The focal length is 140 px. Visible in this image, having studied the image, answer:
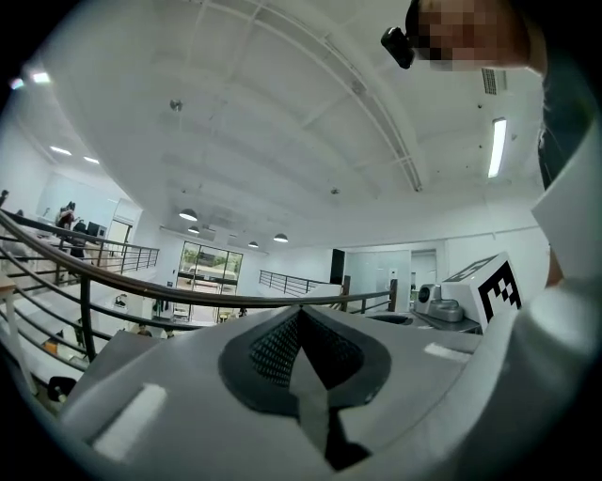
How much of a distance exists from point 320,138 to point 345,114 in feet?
2.345

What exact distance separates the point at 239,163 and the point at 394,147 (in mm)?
3606

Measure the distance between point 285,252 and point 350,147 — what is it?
17.273 feet

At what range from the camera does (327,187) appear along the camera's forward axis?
4.037 meters

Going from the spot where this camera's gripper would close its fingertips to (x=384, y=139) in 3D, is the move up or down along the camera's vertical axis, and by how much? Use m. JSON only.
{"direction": "up", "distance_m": 1.937}

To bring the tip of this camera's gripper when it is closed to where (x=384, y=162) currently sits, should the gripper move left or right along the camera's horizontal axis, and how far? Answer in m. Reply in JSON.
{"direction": "right", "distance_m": 1.879}

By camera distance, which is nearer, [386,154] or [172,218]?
[386,154]

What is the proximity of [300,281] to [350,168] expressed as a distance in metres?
4.463

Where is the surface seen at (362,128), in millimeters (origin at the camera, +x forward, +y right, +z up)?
(2062, 1104, 1985)

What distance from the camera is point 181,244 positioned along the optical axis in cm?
582.4

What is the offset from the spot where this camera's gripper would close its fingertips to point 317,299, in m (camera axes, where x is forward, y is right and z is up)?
(1.272, 0.157, -0.579)

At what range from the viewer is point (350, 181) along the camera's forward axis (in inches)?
142.43

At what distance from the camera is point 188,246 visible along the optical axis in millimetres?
6007

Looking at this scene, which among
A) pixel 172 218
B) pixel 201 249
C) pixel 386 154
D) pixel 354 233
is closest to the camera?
pixel 386 154

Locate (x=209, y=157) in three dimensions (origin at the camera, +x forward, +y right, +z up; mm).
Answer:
(3062, -2431, 2135)

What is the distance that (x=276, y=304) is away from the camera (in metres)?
1.070

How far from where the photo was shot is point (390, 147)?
2.032 meters

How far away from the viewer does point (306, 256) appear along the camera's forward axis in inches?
234.78

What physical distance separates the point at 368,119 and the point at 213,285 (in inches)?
335.12

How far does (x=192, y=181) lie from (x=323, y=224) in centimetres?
496.4

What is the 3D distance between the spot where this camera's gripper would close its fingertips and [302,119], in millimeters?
2979

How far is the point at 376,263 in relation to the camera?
5297 millimetres

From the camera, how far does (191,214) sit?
3.331 m

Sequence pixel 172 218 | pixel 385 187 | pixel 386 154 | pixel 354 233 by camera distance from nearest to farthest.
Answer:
pixel 386 154, pixel 385 187, pixel 354 233, pixel 172 218

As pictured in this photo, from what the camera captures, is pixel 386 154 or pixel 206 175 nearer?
pixel 386 154

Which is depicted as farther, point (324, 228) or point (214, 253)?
point (214, 253)

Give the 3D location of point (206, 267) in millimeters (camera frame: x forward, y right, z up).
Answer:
(6363, -4832, -1505)
